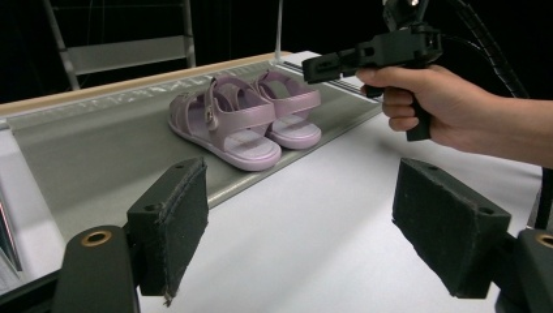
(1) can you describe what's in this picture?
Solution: a pair of light purple sandals sits on a grey surface at the edge of a white table, with a hand holding a black gripper-like device on the right and two dark gripper jaws in the foreground.
(2) How far do you reckon the sandals at (244, 118) is from point (218, 123)? I need it in m. Tell me briefly.
Solution: About 0.027 m apart.
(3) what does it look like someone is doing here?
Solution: handling a pair of sandals with grippers
(4) What's the difference between how far point (121, 144) is and how far point (341, 247) is from the camera? I need it in m. Tell me briefly.
Solution: Just about 0.088 m.
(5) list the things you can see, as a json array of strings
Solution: ["pair of light purple sandals", "grey tray or mat", "white table", "hand", "black handheld device", "black gripper jaws", "metal frame in the background"]
